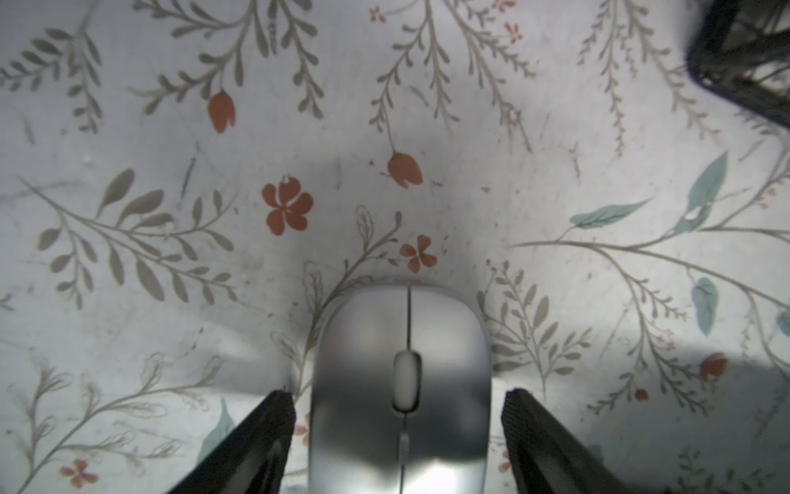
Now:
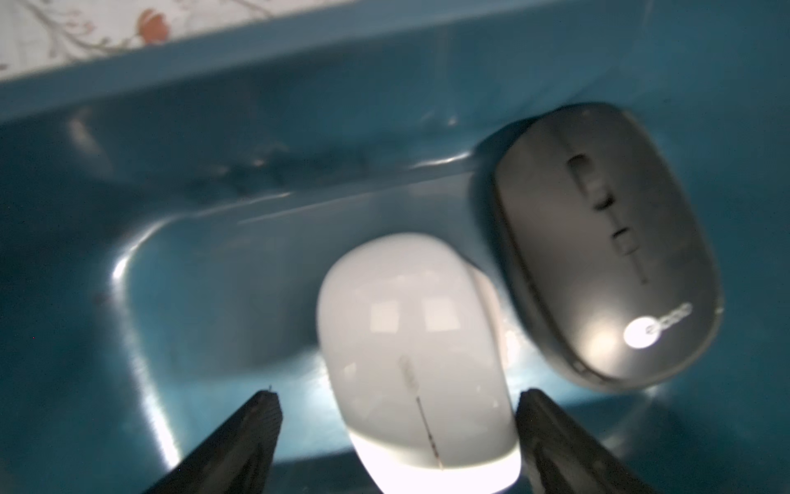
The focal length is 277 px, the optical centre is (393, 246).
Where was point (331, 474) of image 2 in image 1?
out of view
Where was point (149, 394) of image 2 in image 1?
out of view
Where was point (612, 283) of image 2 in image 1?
out of view
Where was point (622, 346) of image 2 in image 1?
out of view
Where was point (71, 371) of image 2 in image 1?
out of view
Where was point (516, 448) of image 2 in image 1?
moved
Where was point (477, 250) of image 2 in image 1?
out of view
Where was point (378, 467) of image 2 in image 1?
out of view
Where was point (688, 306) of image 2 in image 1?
out of view
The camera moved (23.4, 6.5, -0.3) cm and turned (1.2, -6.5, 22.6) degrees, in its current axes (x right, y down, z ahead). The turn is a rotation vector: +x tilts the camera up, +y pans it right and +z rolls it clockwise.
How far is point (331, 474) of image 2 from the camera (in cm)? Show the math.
Match in image 1: out of view, so can't triangulate
Depth by eye ≈ 12.3 cm
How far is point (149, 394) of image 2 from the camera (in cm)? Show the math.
Match in image 1: out of view, so can't triangulate
Depth by eye ≈ 11.5 cm
